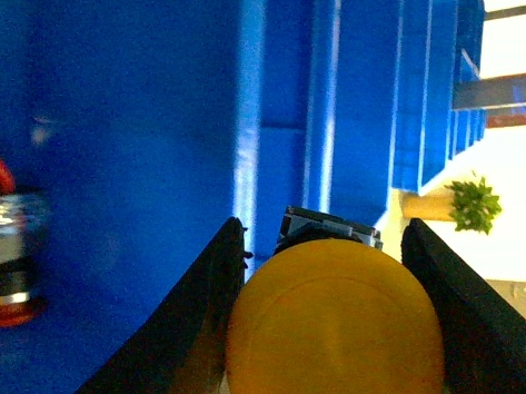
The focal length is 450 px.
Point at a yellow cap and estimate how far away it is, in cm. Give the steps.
Location: (331, 318)
Endpoints: (230, 318), (437, 318)
Apparent size = 437 - 230 = 207 px
True size ≈ 3.5 cm
Distance from the camera = focal length · true size / apparent size = 450 · 3.5 / 207 = 7.6 cm
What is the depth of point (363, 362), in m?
0.07
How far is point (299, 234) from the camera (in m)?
0.09
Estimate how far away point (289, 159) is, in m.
0.31
